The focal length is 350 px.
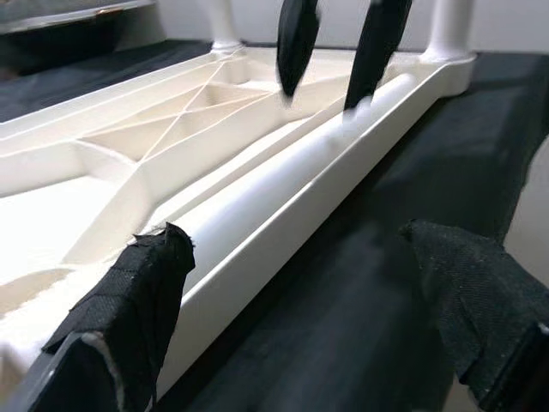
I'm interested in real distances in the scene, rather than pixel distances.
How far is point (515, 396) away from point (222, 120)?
25.7 centimetres

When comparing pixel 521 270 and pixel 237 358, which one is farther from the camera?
pixel 237 358

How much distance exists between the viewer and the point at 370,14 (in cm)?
17.1

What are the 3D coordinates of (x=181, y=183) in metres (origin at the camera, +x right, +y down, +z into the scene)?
(-0.069, -0.017, 0.256)

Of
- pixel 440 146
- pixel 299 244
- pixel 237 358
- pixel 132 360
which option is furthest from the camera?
pixel 440 146

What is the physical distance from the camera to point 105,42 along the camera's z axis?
820 mm

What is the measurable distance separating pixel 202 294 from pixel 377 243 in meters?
0.107

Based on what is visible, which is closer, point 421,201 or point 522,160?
point 421,201

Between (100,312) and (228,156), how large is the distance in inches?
8.97

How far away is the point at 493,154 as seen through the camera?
0.895 ft

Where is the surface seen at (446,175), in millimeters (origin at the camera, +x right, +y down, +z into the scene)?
(121, -22, 251)

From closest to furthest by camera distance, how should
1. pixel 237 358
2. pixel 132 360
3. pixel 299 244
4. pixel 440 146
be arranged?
1. pixel 132 360
2. pixel 237 358
3. pixel 299 244
4. pixel 440 146

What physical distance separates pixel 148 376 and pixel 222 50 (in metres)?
0.546

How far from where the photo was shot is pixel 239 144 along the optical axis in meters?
0.293

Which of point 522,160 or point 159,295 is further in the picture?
point 522,160

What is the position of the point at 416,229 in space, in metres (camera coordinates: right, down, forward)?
(0.039, 0.006, 0.098)

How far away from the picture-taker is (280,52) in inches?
6.83

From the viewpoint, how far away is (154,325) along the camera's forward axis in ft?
0.248

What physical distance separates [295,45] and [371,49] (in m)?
0.038

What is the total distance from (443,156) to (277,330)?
19.5 cm

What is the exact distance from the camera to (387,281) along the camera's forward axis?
18.3 cm

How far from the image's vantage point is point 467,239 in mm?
81

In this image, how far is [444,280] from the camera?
8.2cm
